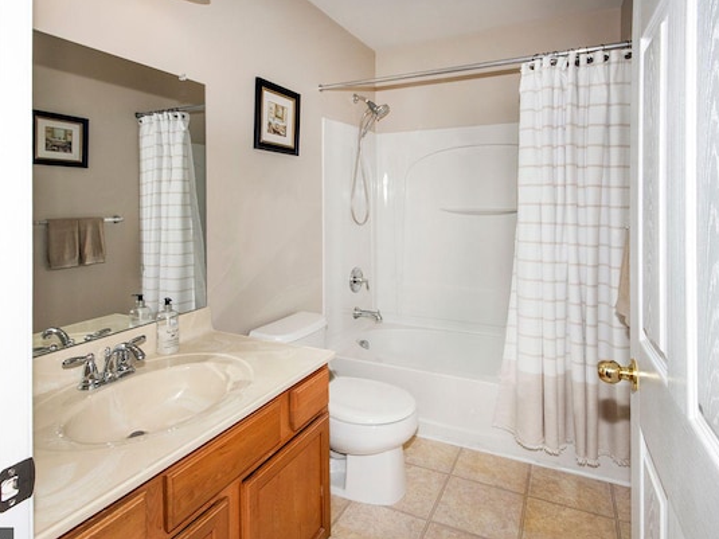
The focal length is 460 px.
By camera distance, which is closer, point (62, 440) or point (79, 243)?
point (62, 440)

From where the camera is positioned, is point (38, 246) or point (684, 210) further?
point (38, 246)

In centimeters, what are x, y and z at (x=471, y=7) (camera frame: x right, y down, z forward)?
(66, -154, 274)

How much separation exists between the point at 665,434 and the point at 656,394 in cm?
9

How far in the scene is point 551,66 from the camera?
2.27 meters

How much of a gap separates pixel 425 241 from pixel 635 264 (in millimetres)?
2399

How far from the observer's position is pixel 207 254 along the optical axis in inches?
76.9

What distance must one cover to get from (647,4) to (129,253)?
1.63 metres

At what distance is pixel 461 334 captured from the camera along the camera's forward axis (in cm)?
331

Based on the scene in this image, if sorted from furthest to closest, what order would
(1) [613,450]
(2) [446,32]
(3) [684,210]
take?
(2) [446,32] → (1) [613,450] → (3) [684,210]

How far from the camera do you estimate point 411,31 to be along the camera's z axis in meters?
3.08

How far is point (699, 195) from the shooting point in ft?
2.08

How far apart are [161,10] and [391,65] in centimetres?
204

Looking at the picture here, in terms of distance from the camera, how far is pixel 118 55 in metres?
1.55

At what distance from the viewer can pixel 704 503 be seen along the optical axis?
1.99ft

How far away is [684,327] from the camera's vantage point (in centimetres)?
69

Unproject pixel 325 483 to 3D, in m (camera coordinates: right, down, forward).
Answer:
(-0.13, 0.81, 1.74)

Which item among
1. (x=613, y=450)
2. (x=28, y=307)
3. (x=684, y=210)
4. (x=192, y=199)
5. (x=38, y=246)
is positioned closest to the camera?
(x=28, y=307)

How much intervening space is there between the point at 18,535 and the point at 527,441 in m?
2.26

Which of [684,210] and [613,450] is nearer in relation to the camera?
[684,210]

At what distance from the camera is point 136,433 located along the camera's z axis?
1344mm

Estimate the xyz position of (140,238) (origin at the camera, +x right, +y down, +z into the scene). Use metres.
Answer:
(-0.79, -0.11, 1.65)

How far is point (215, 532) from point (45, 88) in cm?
134
